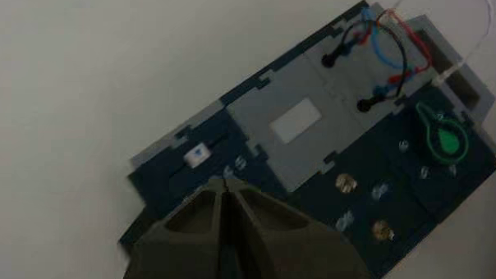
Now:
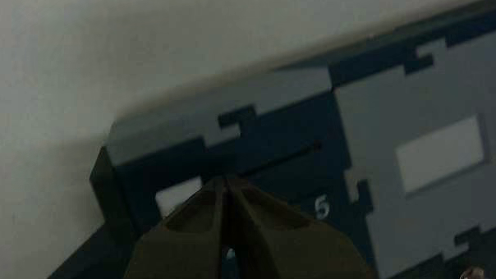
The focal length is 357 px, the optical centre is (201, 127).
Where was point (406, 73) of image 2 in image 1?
[259, 89]
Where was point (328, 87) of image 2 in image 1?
[222, 106]
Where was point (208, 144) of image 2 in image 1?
[174, 148]
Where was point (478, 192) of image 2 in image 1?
[325, 133]
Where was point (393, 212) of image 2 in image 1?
[281, 155]
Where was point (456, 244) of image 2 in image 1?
[326, 163]
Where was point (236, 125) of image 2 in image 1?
[184, 136]
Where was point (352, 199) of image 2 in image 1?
[255, 155]
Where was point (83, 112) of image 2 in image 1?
[117, 169]
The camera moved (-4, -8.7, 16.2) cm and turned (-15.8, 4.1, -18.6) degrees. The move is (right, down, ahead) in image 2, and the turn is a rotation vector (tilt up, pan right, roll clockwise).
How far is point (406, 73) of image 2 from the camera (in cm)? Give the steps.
Match in image 1: (259, 89)
Lens distortion: small
Corrected for the turn = (259, 89) rotated by (15.8, -4.1, 18.6) degrees = (262, 5)
Shift in x = 262 - 406 = -144 px
Pixels from centre = 262 - 201 = 61 px
Depth = (focal length * move right - pixels from centre * move ahead) / shift = (357 * (-4) - 61 * 16.2) / (-144) = (-1428 - 988.2) / (-144) = -2416.2 / (-144) = 16.8 cm
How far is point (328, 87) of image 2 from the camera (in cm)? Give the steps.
Match in image 1: (222, 106)
Lens distortion: small
Corrected for the turn = (222, 106) rotated by (15.8, -4.1, 18.6) degrees = (220, 9)
Shift in x = 220 - 328 = -108 px
Pixels from centre = 220 - 201 = 19 px
Depth = (focal length * move right - pixels from centre * move ahead) / shift = (357 * (-4) - 19 * 16.2) / (-108) = (-1428 - 307.8) / (-108) = -1735.8 / (-108) = 16.1 cm
